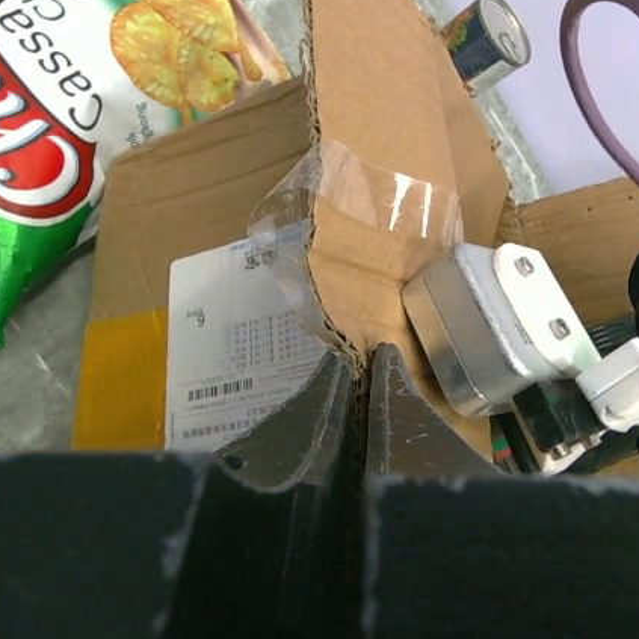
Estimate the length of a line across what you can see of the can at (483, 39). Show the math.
Actual size: about 7.0 cm
Opposite edges: (464, 9), (506, 75)
Apparent size = sqrt((506 - 464)^2 + (75 - 9)^2) = 78 px
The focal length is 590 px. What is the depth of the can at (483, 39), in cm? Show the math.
Distance = focal length * actual size / apparent size = 590 * 7.0 / 78 = 52.9 cm
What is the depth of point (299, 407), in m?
0.098
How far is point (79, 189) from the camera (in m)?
0.272
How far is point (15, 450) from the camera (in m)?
0.280
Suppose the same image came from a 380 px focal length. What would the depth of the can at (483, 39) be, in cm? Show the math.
Distance = focal length * actual size / apparent size = 380 * 7.0 / 78 = 34.1 cm
